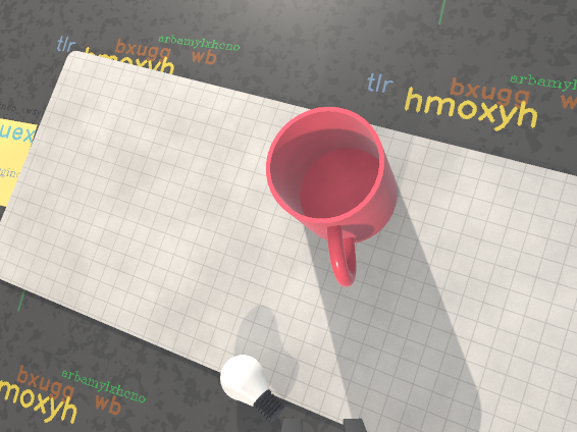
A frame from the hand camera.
<question>Tell me the distance between the mug at x=333, y=180 and the bulb at x=250, y=385.</question>
<answer>164 millimeters</answer>
<question>Find the distance between the surface at x=95, y=285 and the camera.</question>
<answer>514 millimeters</answer>
<question>Which is closer to where the photo was taken from, the bulb at x=250, y=385 or the surface at x=227, y=22?</question>
<answer>The bulb at x=250, y=385</answer>
